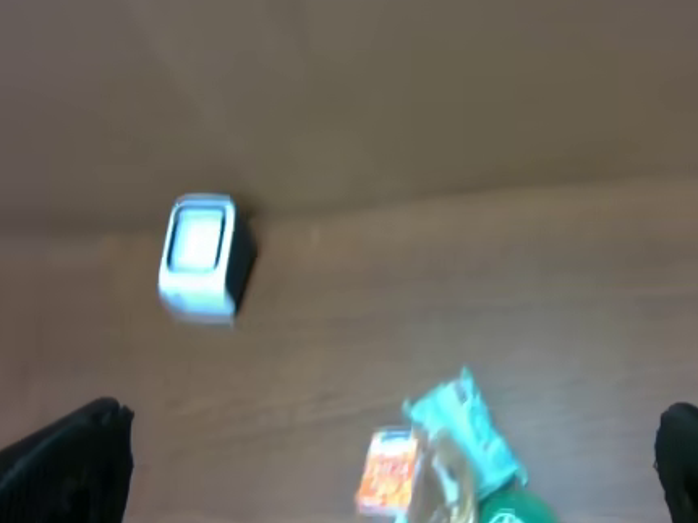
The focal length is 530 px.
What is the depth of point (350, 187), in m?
0.696
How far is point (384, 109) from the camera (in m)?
0.595
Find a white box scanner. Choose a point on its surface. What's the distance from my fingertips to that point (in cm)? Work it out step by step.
Where the fingertips would meet: pixel (405, 428), depth ≈ 9.5 cm
White box scanner: pixel (208, 245), depth ≈ 61.2 cm
Ahead = object depth - fingertip depth = 61.2 - 9.5 = 51.7 cm
Right of the fingertips ≈ -23.2 cm
Down from the fingertips ≈ -2.4 cm
Straight-line distance = √(ahead² + right² + down²) = √(51.7² + (-23.2)² + (-2.4)²) = 56.7 cm
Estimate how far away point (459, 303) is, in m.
0.584
